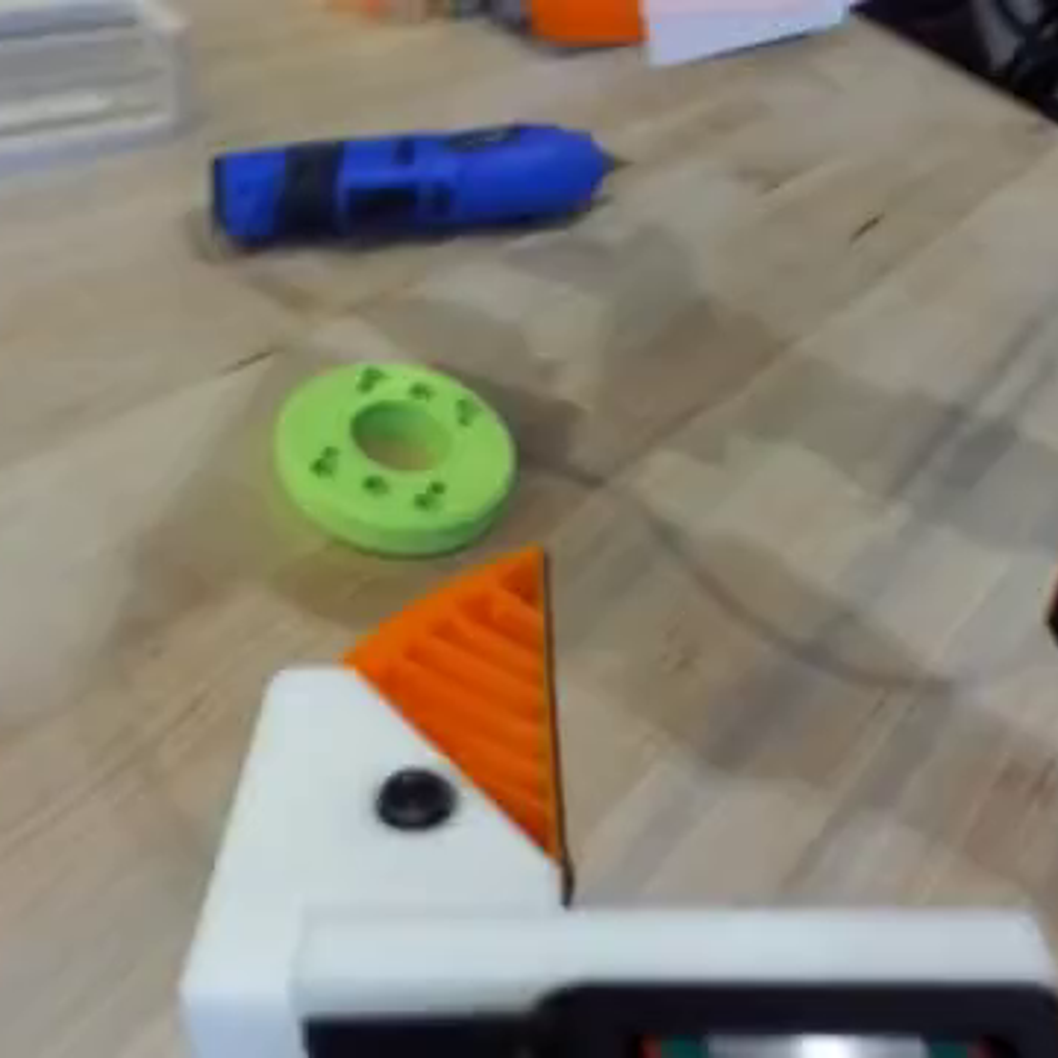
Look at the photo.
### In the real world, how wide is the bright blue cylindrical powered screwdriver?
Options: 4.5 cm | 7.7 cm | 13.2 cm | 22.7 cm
4.5 cm

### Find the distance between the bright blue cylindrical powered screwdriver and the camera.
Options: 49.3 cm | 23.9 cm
49.3 cm

